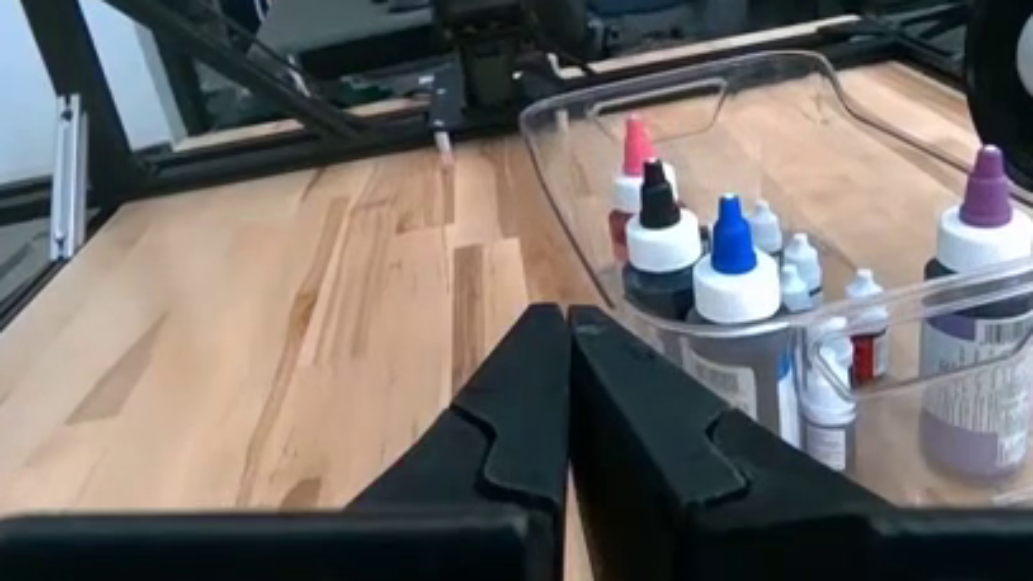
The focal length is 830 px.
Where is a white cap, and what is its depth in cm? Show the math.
Location: (737, 298)
Endpoints: (697, 295), (777, 284)
Apparent span = sqrt((777 - 697)^2 + (295 - 284)^2) = 81 px
Physical span ≈ 2.6 cm
Depth = focal length * physical span / apparent span = 830 * 2.6 / 81 = 26.6 cm
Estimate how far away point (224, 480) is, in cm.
37.3
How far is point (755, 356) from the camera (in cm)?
26.5
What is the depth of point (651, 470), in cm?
6.6
